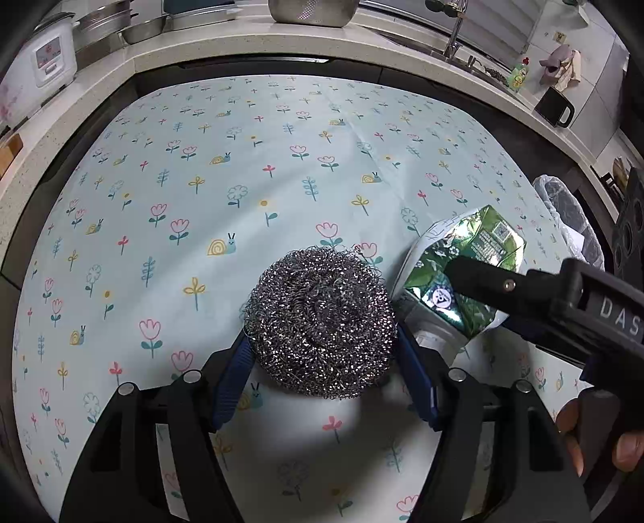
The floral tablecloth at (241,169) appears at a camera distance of nineteen centimetres.
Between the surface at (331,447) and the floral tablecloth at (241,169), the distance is twenty-one centimetres.
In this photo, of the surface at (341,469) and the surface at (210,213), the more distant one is the surface at (210,213).
